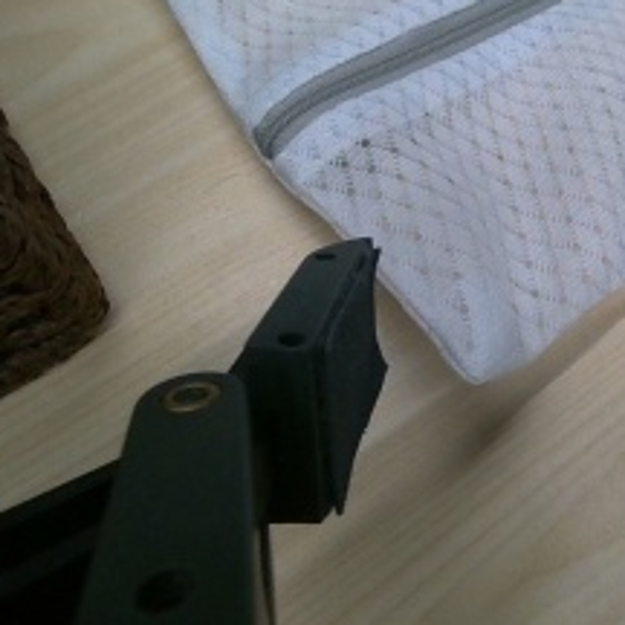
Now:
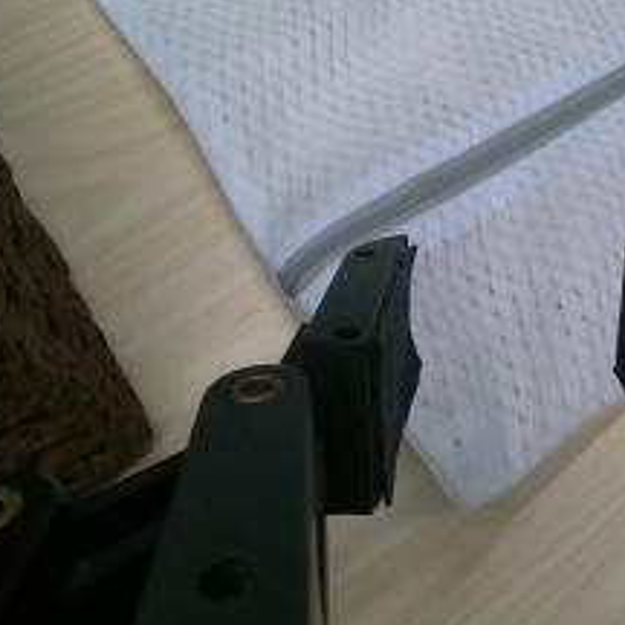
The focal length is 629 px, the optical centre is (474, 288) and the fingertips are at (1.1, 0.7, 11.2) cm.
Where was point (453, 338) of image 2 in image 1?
[458, 200]
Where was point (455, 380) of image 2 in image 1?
[460, 244]
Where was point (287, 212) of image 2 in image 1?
[265, 64]
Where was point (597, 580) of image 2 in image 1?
[619, 472]
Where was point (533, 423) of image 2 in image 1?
[549, 297]
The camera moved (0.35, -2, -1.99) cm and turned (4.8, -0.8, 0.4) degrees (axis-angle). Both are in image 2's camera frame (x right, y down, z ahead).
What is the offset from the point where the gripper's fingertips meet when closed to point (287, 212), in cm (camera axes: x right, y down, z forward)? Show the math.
Same point in image 1: (265, 64)
Lens distortion: small
With the camera's turn undone = (265, 64) rotated by (-4.8, 0.8, -0.4) degrees = (279, 124)
Parallax in y = 124 − 212 = -88 px
Pixels from centre = 124 − 288 = -164 px
Depth = (focal length × move down − pixels from centre × move ahead) ÷ parallax = (629 × (-2) − (-164) × (-1.99)) ÷ (-88) = (-1258 − 326.36) ÷ (-88) = -1584.36 ÷ (-88) = 18.0 cm
Right of the camera = (x − centre x) × depth ÷ focal length = (287 − 474) × 18.0 ÷ 629 = -5.4 cm
Down from the camera = (y − centre y) × depth ÷ focal length = (212 − 288) × 18.0 ÷ 629 = -2.2 cm
Offset = (right, down, depth) − fingertips = (-5.4, -2.2, 18.0) − (1.1, 0.7, 11.2) = (-6.5, -2.9, 6.8) cm
Would closing now pinch that exact spot? no
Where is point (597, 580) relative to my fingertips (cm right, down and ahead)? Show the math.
Same point in image 1: (619, 472)
Lens distortion: small
With the camera's turn undone = (619, 472) rotated by (-4.8, 0.8, -0.4) degrees = (634, 530)
Parallax in y = 530 − 580 = -50 px
Pixels from centre = 530 − 288 = 242 px
Depth = (focal length × move down − pixels from centre × move ahead) ÷ parallax = (629 × (-2) − 242 × (-1.99)) ÷ (-50) = (-1258 − (-481.58)) ÷ (-50) = -776.42 ÷ (-50) = 15.5 cm
Right of the camera = (x − centre x) × depth ÷ focal length = (597 − 474) × 15.5 ÷ 629 = 3.0 cm
Down from the camera = (y − centre y) × depth ÷ focal length = (580 − 288) × 15.5 ÷ 629 = 7.2 cm
Offset = (right, down, depth) − fingertips = (3.0, 7.2, 15.5) − (1.1, 0.7, 11.2) = (1.9, 6.5, 4.3) cm
Would closing now pinch that exact spot? no
